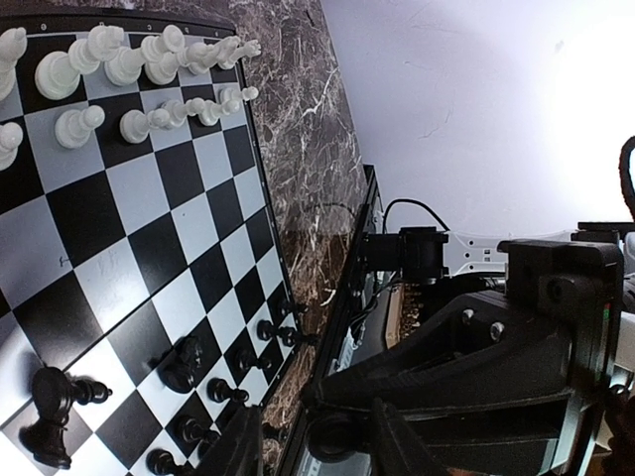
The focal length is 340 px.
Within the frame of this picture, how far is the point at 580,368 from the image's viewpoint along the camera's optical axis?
0.251 feet

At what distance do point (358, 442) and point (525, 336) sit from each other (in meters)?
0.06

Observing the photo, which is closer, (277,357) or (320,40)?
(277,357)

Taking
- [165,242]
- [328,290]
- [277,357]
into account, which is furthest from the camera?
[328,290]

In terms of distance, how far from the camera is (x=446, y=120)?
1.885 feet

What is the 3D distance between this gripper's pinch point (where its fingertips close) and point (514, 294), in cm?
9.3

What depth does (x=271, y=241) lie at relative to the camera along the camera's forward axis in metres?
0.27

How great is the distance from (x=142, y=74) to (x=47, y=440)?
0.17 m

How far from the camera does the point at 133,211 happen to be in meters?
0.14

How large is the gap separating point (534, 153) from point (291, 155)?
51.5 cm

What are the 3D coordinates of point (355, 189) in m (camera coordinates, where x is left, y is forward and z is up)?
(-0.077, 0.558, 0.082)

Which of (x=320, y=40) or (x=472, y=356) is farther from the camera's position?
(x=320, y=40)

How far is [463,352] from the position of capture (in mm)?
121

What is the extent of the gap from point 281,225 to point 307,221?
6.1 centimetres

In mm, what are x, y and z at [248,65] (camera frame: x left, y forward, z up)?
(52, 262, 148)

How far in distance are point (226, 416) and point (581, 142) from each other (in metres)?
0.73

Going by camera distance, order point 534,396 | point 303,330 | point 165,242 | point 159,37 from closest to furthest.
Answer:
1. point 534,396
2. point 159,37
3. point 165,242
4. point 303,330

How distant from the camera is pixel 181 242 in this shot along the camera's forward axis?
0.567ft

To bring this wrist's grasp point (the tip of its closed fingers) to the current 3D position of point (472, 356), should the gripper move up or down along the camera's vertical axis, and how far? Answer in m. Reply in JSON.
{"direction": "up", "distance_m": 0.020}

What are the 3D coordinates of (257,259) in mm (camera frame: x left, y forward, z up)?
(37, 246, -15)

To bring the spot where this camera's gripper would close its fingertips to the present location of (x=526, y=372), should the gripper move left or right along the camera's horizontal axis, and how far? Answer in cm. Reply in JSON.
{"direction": "right", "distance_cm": 6.0}

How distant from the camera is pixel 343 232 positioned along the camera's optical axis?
497 mm

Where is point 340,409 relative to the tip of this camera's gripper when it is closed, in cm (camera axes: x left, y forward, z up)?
(-0.7, 0.2, 0.3)

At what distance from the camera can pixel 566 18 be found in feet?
1.22

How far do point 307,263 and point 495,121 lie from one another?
46.1cm

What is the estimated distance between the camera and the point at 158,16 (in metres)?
0.14
